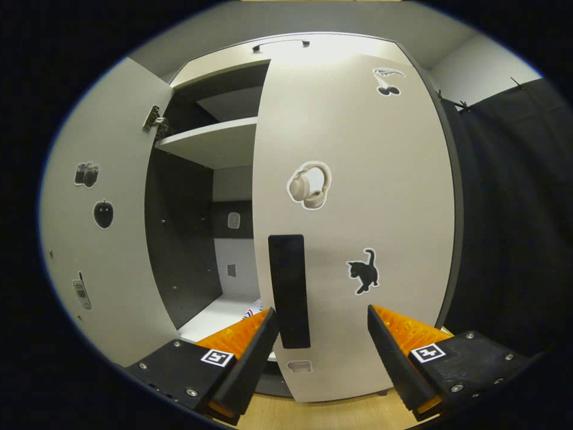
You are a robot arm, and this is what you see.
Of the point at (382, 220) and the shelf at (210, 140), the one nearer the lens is the point at (382, 220).
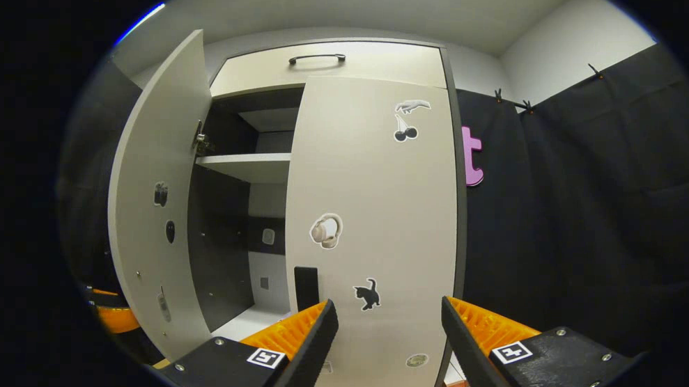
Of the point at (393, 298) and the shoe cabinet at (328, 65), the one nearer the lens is the point at (393, 298).
